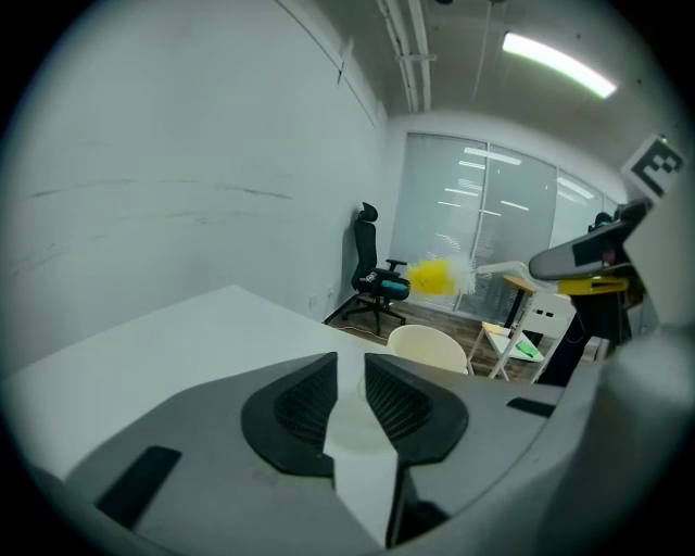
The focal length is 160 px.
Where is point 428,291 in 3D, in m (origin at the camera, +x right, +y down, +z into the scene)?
(0.122, 0.025, 0.246)

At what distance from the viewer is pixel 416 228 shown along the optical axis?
2.10 metres

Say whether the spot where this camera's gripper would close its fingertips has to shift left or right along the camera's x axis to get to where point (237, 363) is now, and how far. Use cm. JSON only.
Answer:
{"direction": "left", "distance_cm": 17.5}

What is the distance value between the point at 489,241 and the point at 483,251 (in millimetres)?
149

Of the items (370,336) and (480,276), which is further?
(480,276)

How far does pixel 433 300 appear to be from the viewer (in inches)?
87.61

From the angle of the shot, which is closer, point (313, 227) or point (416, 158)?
point (313, 227)

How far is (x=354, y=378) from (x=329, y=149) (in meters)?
1.26

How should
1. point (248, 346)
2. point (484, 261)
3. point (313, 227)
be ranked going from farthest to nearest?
1. point (484, 261)
2. point (313, 227)
3. point (248, 346)

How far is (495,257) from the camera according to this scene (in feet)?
5.78

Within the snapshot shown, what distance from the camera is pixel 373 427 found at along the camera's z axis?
146 millimetres

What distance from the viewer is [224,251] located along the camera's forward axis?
54.9 centimetres

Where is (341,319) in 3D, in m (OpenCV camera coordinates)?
(-0.104, 0.467, 1.708)

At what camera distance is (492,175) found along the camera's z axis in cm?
152.5

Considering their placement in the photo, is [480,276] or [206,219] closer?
[206,219]

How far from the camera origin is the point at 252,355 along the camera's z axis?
0.22m

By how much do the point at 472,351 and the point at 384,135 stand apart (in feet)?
8.71

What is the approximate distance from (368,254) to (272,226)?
3.609 feet

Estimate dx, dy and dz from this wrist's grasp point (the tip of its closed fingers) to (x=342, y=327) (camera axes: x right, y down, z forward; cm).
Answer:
(-9.5, 46.0, 148.3)

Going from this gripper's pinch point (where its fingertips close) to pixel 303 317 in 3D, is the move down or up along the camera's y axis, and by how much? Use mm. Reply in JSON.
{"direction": "down", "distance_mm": 35}

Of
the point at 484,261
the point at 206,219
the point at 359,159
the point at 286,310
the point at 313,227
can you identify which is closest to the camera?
the point at 286,310

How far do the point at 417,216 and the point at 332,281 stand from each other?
1.46 m

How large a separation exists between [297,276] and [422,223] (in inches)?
71.12

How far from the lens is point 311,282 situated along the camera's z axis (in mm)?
1190

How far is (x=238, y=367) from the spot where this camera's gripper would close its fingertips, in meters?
0.20

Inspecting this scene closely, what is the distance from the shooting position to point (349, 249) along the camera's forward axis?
5.474 ft

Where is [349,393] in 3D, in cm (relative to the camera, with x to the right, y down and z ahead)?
(-0.3, 15.4, 18.7)
